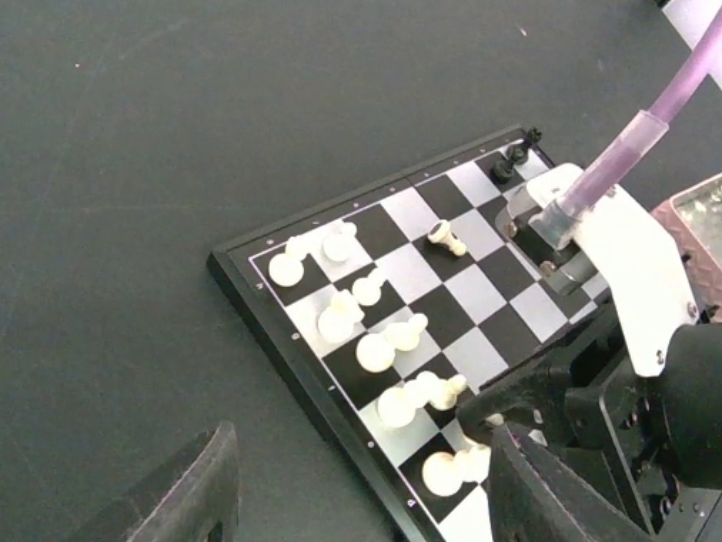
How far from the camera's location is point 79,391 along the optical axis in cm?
24.3

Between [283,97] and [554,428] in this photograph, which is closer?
[554,428]

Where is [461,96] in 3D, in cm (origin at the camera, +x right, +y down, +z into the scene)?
(8.3, -14.5, 46.2)

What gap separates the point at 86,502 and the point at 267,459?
7.6 centimetres

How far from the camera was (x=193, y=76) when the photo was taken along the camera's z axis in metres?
0.361

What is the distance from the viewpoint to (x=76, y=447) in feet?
0.760

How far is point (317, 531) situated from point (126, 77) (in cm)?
28.0

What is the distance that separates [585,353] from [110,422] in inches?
7.78

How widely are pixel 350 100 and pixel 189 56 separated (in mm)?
114

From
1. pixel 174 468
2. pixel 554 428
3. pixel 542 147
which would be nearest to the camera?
pixel 174 468

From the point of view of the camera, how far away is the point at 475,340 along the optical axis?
1.041 ft

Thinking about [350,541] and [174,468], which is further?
[350,541]

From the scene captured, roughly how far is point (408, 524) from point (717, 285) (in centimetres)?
29.2

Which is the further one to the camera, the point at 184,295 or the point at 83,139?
the point at 83,139

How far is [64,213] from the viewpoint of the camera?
281 millimetres

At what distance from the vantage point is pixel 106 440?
0.237m

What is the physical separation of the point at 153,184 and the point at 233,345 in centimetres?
10.4

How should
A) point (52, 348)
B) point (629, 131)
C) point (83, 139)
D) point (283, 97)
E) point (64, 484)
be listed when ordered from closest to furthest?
1. point (629, 131)
2. point (64, 484)
3. point (52, 348)
4. point (83, 139)
5. point (283, 97)

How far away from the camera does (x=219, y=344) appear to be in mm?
277

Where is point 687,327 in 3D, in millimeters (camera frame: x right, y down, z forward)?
(116, 20, 196)

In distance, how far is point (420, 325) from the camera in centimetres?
29.5

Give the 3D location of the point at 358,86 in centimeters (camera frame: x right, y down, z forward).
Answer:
(-0.2, -13.9, 41.8)

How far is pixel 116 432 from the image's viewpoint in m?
0.240
